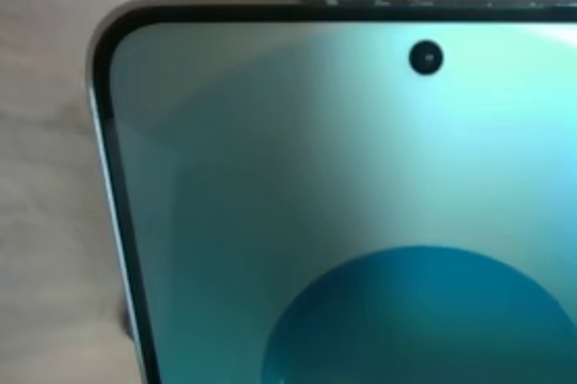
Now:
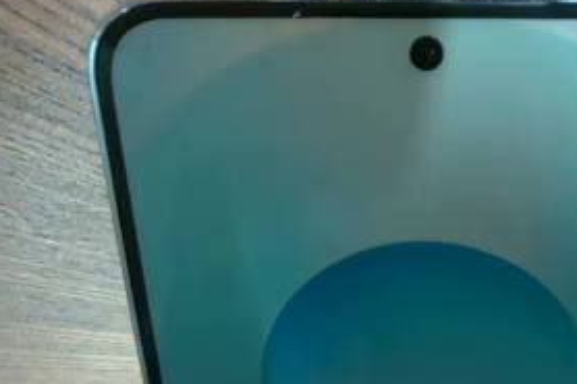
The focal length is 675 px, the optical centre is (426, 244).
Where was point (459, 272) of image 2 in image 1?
moved
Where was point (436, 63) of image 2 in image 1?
moved
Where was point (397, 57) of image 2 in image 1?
moved
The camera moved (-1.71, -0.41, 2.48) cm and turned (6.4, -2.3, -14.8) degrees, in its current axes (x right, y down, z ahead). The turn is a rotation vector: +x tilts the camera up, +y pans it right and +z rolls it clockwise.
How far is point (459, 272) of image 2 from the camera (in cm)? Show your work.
Same point in image 1: it moved, so can't triangulate
Estimated depth ~ 7.9 cm
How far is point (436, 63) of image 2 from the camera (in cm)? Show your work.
Same point in image 1: it moved, so can't triangulate
Estimated depth ~ 6.9 cm
